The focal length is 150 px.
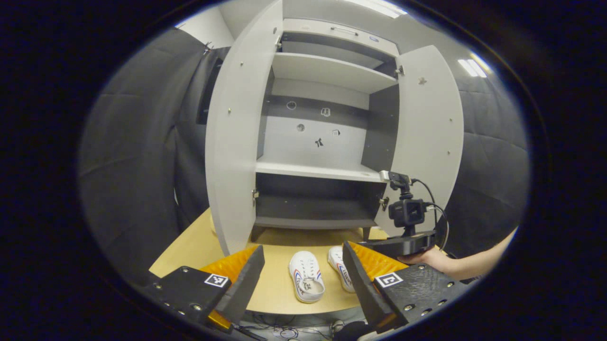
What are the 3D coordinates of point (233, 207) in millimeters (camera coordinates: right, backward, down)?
(-119, -232, 69)

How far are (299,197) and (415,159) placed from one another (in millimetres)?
498

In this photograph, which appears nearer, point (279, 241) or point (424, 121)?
point (424, 121)

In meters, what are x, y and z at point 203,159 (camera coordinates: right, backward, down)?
(-0.492, -0.631, -0.071)

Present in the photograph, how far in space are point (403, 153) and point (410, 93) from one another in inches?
9.88

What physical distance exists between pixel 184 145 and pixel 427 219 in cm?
104.2

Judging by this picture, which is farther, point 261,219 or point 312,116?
point 312,116

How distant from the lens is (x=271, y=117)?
61.7cm

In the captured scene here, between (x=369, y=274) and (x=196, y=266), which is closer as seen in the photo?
(x=369, y=274)

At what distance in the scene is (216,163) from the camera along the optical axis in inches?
6.09

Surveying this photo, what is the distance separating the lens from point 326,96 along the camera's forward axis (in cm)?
61.3

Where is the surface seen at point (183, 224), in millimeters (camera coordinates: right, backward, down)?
(-781, -695, 391)

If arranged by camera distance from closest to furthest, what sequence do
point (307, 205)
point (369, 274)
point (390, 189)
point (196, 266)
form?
point (369, 274)
point (196, 266)
point (390, 189)
point (307, 205)

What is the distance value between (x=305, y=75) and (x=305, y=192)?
24.20 inches

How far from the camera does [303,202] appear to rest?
61.8cm

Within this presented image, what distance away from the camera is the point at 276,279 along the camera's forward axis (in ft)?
1.035

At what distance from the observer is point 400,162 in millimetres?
434

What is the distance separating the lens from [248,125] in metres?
0.284

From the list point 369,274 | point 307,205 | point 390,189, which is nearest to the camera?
point 369,274

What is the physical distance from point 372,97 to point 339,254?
0.784m

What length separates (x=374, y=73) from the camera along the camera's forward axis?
40.3cm

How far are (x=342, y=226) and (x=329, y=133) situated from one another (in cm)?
44.8

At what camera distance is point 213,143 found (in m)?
0.144
